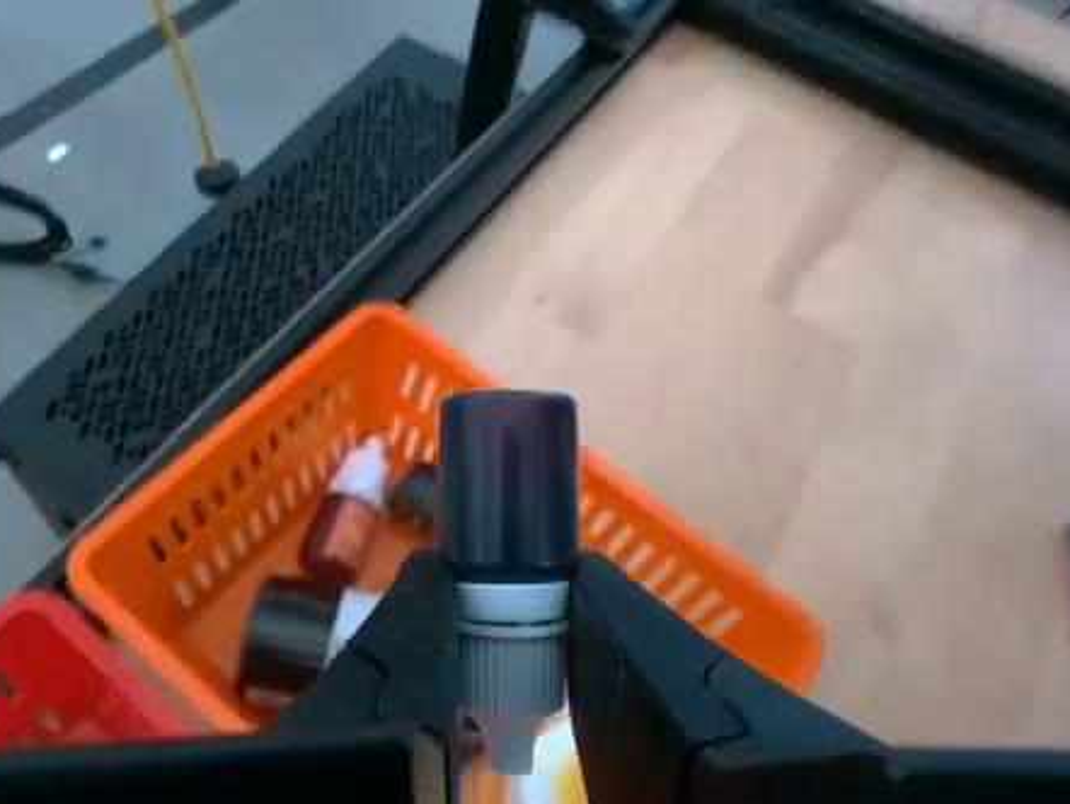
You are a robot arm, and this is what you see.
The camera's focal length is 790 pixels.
To make space for a caption beside the dark cap seen at (507, 427), away from the small bottle seen at (344, 524), should the image be padded on the right or left edge?
Answer:
Right.
Is the claim 'the dark cap seen at (507, 427) is nearer the camera than the small bottle seen at (344, 524)' false?
Answer:
No.
If you swept your gaze across the photo from one side edge to the other, which edge, left or right, should you start from to reach the orange bin seen at (173, 560) as late as possible?
Answer:
Right.
Pushing the orange bin seen at (173, 560) from its left side in the image, would it travel toward the middle or the edge of the photo?
Answer:
The middle.
Slicing the image top to bottom at a point between the dark cap seen at (507, 427) and the small bottle seen at (344, 524), would the small bottle seen at (344, 524) be in the right or left half?
Answer:
Left.
